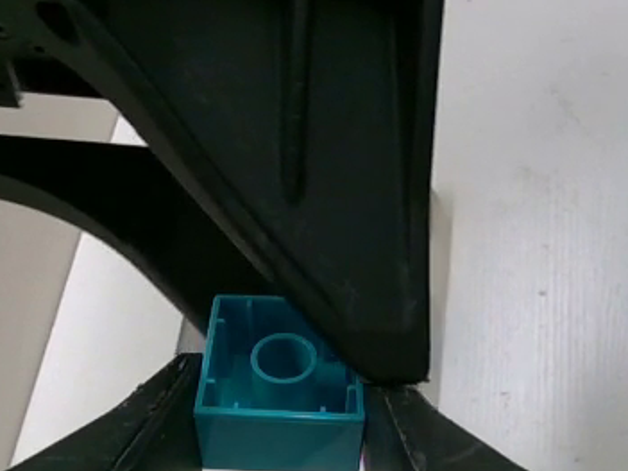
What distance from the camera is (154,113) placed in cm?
11.6

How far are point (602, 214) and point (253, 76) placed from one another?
0.371 m

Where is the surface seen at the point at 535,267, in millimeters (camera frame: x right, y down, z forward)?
(142, 21, 448)

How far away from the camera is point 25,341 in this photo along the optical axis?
63.6cm

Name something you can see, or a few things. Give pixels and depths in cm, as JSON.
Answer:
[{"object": "teal lego", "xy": [278, 412], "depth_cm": 12.6}]

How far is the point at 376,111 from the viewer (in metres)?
0.128

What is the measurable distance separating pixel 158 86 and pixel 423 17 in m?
0.047

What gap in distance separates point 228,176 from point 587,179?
391 millimetres

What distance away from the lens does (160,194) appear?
0.191 metres

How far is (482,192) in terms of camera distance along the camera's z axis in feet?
1.622

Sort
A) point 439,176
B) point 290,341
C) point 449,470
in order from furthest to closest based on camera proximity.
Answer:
point 439,176 > point 290,341 > point 449,470

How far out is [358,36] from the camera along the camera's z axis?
132mm

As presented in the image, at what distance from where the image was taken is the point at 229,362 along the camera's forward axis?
0.143 meters

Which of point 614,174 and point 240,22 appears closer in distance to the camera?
point 240,22

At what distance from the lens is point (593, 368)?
40.0 cm

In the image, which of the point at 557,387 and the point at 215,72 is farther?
the point at 557,387

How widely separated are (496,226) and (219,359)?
14.44 inches

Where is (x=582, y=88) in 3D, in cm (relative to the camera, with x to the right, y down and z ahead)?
(18.6, -10.1, 49.4)
